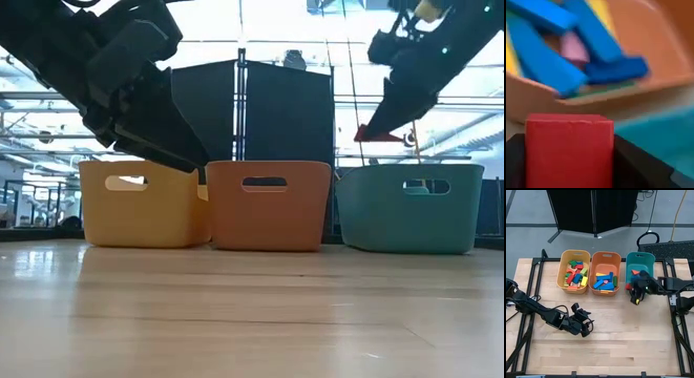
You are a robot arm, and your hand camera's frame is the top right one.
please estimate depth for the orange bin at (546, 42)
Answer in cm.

I'd estimate 30.0 centimeters.

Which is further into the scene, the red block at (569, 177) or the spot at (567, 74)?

The spot at (567, 74) is the more distant one.

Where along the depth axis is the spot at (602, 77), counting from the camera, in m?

The spot at (602, 77) sits about 0.297 meters away.

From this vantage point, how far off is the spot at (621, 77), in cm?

Around 30.4 centimeters.

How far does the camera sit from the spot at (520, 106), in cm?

The camera is 21.0 centimeters from the spot at (520, 106).

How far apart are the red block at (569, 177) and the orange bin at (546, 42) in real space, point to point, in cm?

It's about 23.1 centimeters.

